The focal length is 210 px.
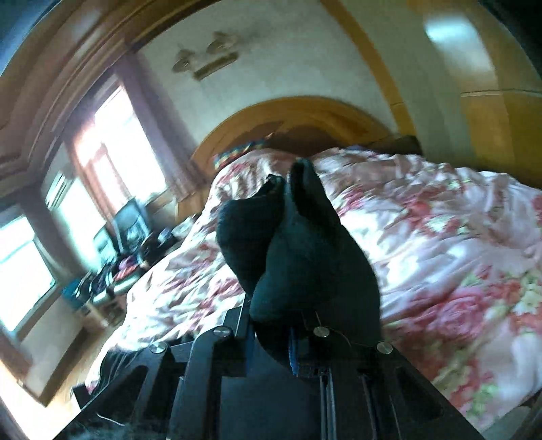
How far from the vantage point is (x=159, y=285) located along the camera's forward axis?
0.718 meters

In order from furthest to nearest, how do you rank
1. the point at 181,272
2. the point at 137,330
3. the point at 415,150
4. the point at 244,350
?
1. the point at 415,150
2. the point at 181,272
3. the point at 137,330
4. the point at 244,350

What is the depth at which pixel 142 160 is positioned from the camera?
6.071 ft

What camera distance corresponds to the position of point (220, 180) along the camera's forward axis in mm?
1544

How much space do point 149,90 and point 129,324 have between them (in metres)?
2.196

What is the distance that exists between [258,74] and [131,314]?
2032 millimetres

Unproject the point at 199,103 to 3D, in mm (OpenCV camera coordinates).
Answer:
(-661, -1263, 1614)

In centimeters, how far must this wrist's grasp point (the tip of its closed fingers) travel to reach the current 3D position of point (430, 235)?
33.6

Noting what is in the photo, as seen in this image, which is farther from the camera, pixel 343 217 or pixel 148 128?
pixel 148 128

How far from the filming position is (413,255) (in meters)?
0.294

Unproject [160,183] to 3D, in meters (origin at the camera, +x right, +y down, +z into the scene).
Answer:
(-1.166, -0.565, 1.982)

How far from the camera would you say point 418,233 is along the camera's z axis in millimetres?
321

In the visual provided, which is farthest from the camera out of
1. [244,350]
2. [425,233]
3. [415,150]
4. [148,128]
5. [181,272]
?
[148,128]

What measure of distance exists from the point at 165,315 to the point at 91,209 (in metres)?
2.599

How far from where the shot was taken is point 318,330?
0.077m

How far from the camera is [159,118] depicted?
1.593m

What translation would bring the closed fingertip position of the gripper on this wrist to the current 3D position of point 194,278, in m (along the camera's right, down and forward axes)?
(-0.258, 0.110, 0.553)

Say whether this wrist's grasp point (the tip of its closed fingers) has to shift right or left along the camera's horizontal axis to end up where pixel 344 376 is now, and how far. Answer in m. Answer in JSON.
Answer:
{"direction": "right", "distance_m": 0.023}

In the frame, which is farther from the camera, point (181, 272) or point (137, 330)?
point (181, 272)

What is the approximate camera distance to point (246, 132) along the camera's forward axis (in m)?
1.692

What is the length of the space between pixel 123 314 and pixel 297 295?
3036 mm

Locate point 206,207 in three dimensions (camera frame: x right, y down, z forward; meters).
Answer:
(-0.488, -0.227, 1.567)

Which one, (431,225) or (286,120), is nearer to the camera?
(431,225)

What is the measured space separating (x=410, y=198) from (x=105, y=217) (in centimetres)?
289.2

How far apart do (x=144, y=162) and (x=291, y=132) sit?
1556mm

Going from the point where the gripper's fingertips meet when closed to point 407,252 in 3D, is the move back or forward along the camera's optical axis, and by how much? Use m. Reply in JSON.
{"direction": "forward", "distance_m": 0.183}

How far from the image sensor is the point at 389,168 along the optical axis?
2.284ft
